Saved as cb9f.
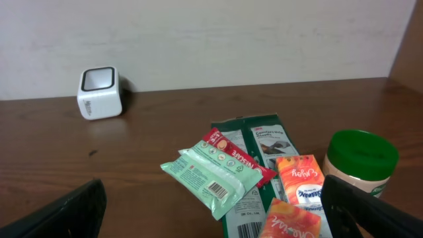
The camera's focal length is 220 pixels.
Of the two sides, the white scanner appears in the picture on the left.
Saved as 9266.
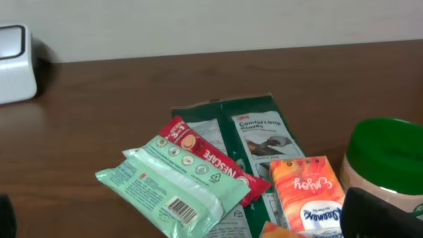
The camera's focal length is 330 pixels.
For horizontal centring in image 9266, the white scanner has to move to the right.
